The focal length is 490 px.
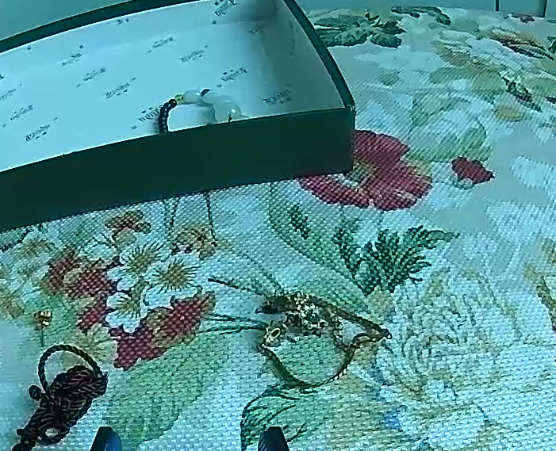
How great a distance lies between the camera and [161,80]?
307 millimetres

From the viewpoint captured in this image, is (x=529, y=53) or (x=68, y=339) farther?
(x=529, y=53)

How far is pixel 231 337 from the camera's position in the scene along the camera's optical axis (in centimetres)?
16.8

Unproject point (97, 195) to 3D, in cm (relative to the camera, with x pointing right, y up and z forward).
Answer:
(-8.2, 1.6, 21.4)

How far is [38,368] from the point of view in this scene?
0.161 metres

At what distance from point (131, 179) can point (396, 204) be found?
0.383 ft

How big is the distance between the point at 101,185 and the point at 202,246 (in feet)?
0.183

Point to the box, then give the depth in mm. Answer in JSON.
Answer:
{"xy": [112, 175], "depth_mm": 207}

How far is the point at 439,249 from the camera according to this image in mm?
192

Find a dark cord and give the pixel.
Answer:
(60, 405)

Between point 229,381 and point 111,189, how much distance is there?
108mm

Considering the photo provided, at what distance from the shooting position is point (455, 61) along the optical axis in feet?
1.017

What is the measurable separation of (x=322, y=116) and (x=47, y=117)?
19.2 cm

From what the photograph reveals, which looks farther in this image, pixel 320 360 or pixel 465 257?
pixel 465 257

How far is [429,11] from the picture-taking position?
38.0 centimetres

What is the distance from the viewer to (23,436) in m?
0.133

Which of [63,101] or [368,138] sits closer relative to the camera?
[368,138]

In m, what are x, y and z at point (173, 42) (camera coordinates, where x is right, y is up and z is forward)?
(-0.073, 0.143, 0.351)

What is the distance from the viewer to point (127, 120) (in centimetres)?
27.5
